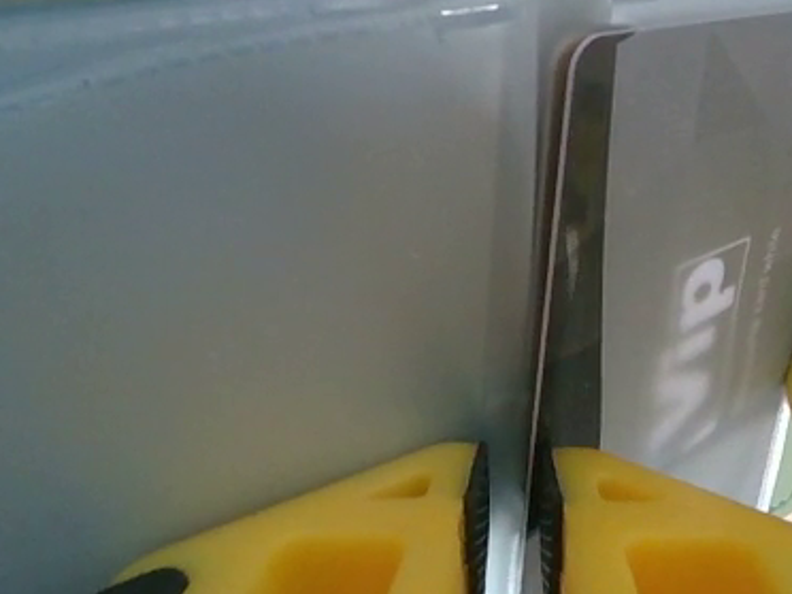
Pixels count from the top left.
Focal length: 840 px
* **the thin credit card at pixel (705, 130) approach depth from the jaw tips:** 1.7 cm
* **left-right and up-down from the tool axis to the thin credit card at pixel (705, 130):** right: 2.1 cm, up: 3.6 cm
